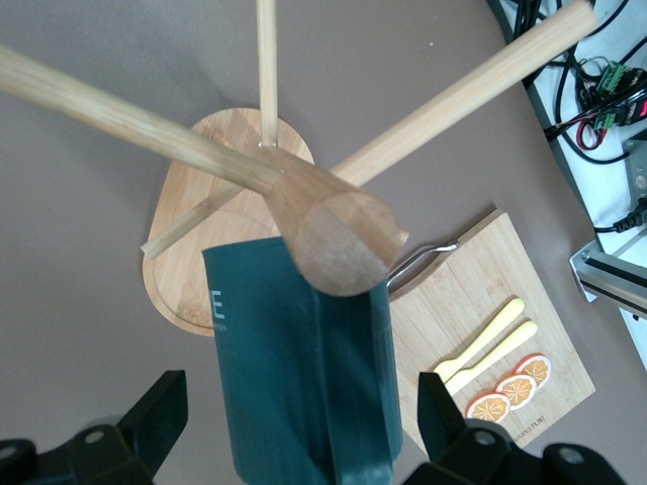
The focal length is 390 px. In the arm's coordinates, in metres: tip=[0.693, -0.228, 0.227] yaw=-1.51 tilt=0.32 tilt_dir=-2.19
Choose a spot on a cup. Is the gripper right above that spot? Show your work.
Cup: pixel (300, 405)
Where the gripper would land: (302, 394)
Gap right in the image ≈ -0.006 m
Gap up in the image ≈ 0.021 m, after correcting for the viewing angle (in raw pixels, the point is below the landing spot)
Image right, in the arm's axes = (cos(yaw), sin(yaw)) = (cos(-1.51), sin(-1.51)) = (0.061, -0.998)
Image up, in the arm's axes = (-sin(yaw), cos(yaw)) = (0.998, 0.061)
Move = gap right × image right + gap up × image up = -0.006 × (0.061, -0.998) + 0.021 × (0.998, 0.061) = (0.021, 0.007) m
Goal = tip + move = (0.693, -0.228) + (0.021, 0.007) = (0.714, -0.221) m
Length of the move = √(0.021² + 0.007²) = 0.022 m
Lined up (within 0.02 m)? 0.022 ≥ 0.02, so no
